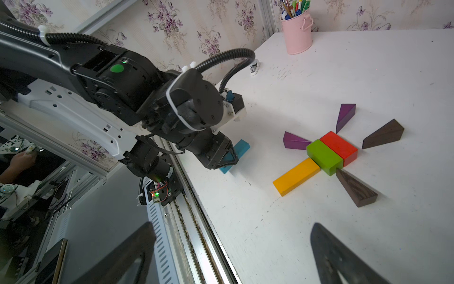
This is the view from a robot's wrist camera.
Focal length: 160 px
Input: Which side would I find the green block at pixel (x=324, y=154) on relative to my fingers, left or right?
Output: Right
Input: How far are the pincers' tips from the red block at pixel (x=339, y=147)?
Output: 29.2 cm
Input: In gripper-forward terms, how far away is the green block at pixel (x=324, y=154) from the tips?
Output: 20.0 cm
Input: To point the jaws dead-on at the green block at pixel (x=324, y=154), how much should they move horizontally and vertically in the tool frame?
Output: Right: 18.0 cm, then down: 7.0 cm
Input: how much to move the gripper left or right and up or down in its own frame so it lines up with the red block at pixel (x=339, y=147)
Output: Right: 20.5 cm, then down: 5.6 cm
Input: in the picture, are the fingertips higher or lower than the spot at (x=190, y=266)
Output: Higher
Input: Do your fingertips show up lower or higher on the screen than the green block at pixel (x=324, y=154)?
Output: Lower
